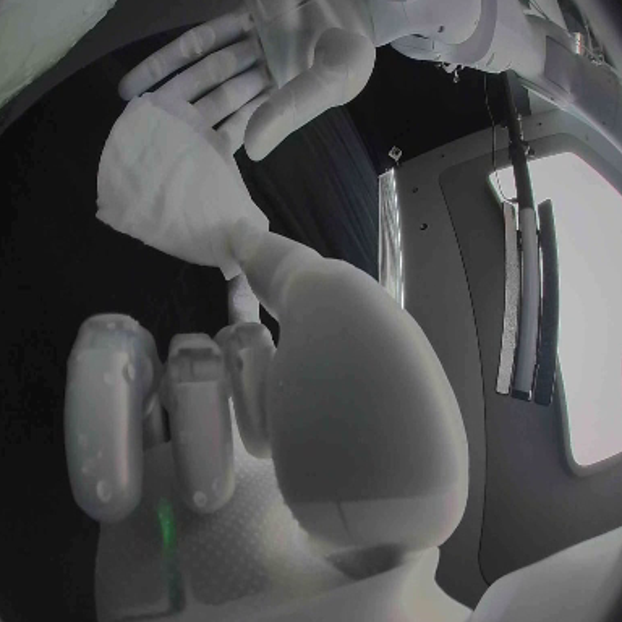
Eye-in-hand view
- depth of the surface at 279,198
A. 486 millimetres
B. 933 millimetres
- B
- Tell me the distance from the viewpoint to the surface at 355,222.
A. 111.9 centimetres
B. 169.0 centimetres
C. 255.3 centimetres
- B
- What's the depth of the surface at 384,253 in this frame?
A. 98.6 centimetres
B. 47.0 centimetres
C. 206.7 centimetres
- C
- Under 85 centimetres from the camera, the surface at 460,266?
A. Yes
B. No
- B
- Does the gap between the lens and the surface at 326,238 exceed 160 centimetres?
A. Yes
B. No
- B
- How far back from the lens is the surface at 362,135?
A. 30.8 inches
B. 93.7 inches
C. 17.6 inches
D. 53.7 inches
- B
